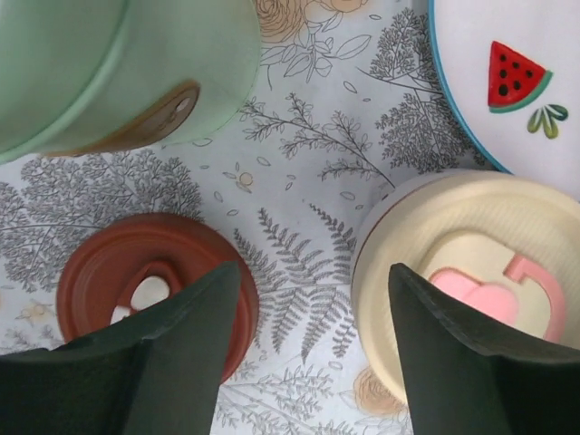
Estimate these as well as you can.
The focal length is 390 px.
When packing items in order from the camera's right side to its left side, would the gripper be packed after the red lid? No
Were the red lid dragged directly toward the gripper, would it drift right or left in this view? Right
